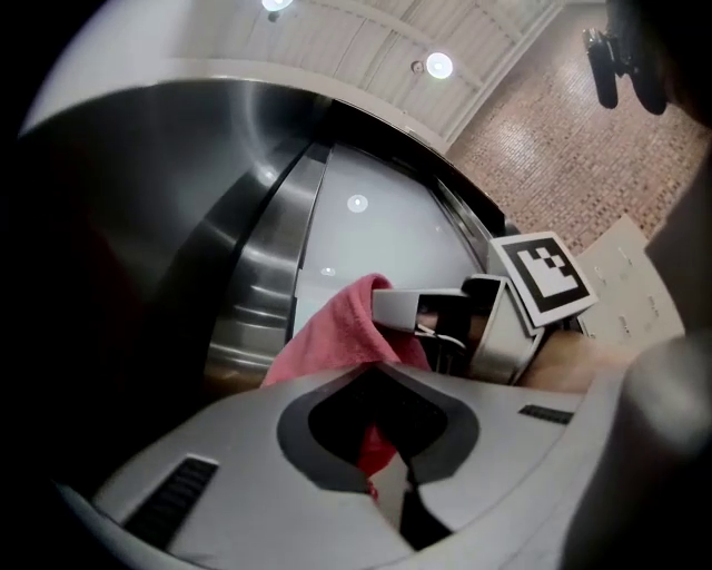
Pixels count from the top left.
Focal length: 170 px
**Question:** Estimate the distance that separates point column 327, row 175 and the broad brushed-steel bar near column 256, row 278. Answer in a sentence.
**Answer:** The distance of point column 327, row 175 from the broad brushed-steel bar near column 256, row 278 is about 17.7 inches.

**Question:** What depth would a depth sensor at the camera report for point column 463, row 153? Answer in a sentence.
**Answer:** Relative to the camera, point column 463, row 153 sits at a depth of 96.2 inches.

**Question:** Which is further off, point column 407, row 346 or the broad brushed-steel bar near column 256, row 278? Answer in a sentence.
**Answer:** Between the broad brushed-steel bar near column 256, row 278 and point column 407, row 346, the one that lies farther from the camera is the broad brushed-steel bar near column 256, row 278.

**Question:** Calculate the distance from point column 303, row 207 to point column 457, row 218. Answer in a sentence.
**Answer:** The straight-line distance between point column 303, row 207 and point column 457, row 218 is 30.6 inches.

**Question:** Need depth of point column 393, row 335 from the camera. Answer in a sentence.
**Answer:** The distance between the lens and point column 393, row 335 is 5.4 inches.

